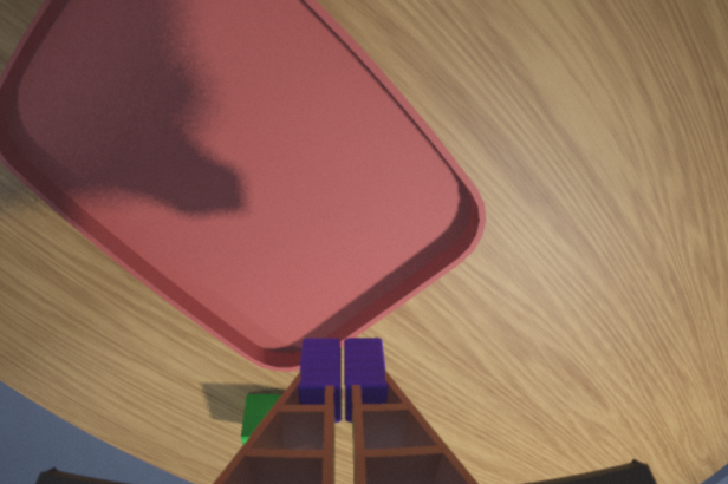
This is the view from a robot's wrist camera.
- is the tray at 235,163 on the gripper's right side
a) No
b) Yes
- a) No
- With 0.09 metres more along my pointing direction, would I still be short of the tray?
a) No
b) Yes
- a) No
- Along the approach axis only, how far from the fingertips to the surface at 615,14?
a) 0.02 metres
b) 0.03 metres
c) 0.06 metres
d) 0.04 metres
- c) 0.06 metres
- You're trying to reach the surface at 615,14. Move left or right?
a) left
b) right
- b) right
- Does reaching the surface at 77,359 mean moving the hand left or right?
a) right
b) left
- b) left
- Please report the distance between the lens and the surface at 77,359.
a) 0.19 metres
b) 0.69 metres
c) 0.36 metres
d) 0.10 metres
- a) 0.19 metres
